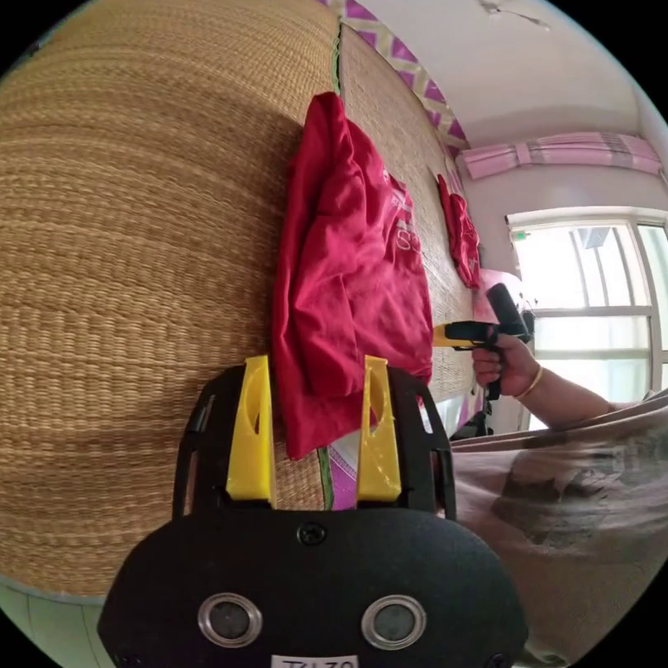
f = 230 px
Between point [477, 219] and point [281, 443], the more distant from the lens is point [477, 219].
Measured point to point, point [343, 474] and point [281, 443] are 4 inches apart.
Depth comparison of point [419, 194] and point [343, 474]: the farther is point [419, 194].
Relative to the camera, point [432, 280] sits at a depth of 18 inches.
Judging by eye, point [118, 338] is 3 inches from the camera.
